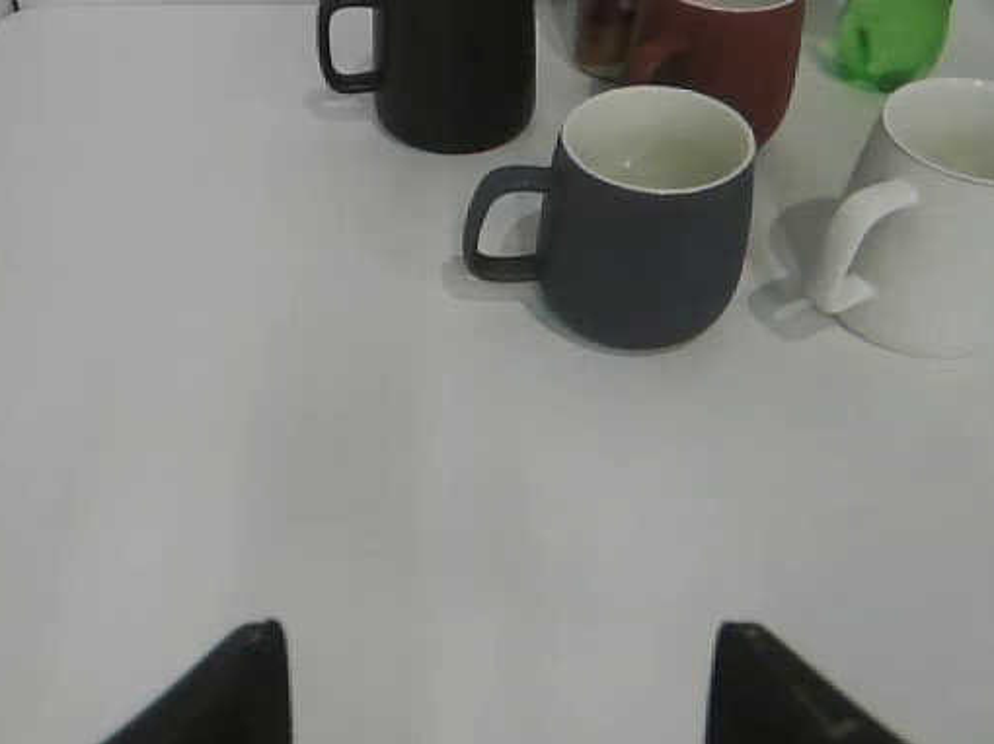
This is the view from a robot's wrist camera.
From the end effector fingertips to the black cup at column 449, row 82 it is 43.0 cm.
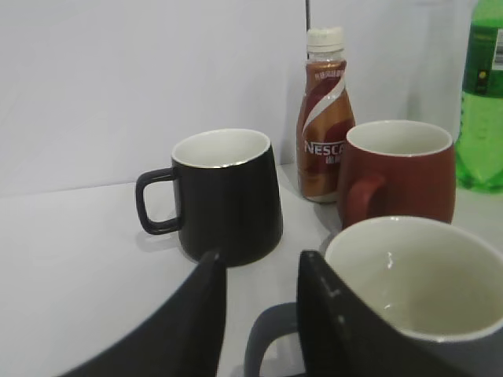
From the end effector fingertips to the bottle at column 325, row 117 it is 25.4 cm.
